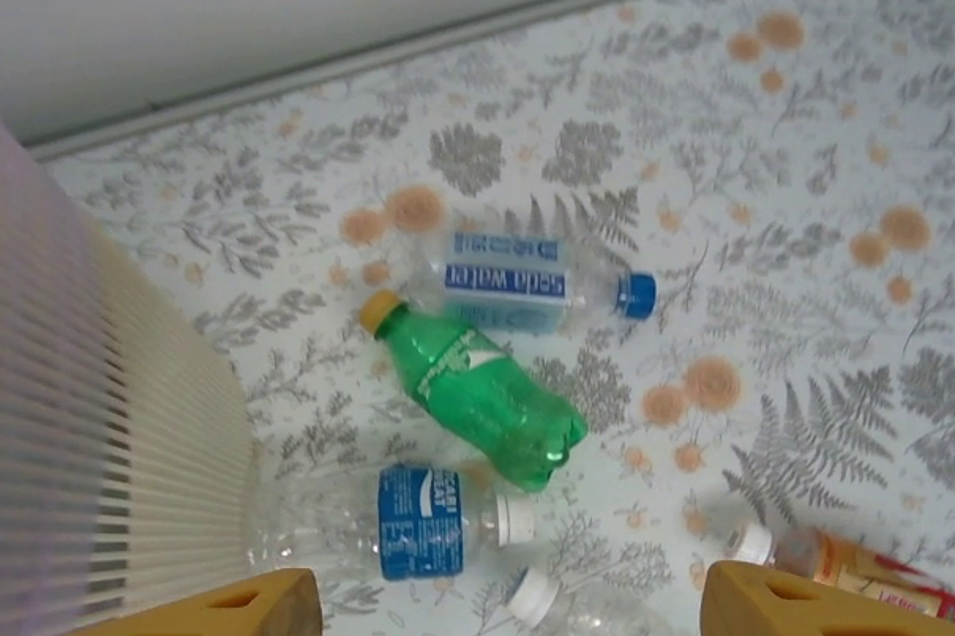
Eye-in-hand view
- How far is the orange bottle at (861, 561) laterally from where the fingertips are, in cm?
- Roughly 21.1 centimeters to the right for the orange bottle at (861, 561).
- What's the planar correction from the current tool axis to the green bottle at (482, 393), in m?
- In the gripper's own frame, pointing the fingers straight at the green bottle at (482, 393) calls for a shift of 0.015 meters to the left and 0.103 meters down.
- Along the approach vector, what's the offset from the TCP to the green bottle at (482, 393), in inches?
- It's 10.2 inches.
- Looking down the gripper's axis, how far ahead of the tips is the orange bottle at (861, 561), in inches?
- Close to 8.4 inches.
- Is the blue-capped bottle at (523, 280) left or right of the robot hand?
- Right, judging by the image.
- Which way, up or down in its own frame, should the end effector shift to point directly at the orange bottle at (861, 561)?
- In the end effector's frame, pointing straight at the orange bottle at (861, 561) requires the gripper to move down.
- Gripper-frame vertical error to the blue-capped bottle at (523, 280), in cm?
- For the arm to point straight at the blue-capped bottle at (523, 280), its up/down shift in the gripper's frame is 4.7 centimeters down.
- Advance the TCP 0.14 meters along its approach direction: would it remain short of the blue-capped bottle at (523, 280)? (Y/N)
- Y
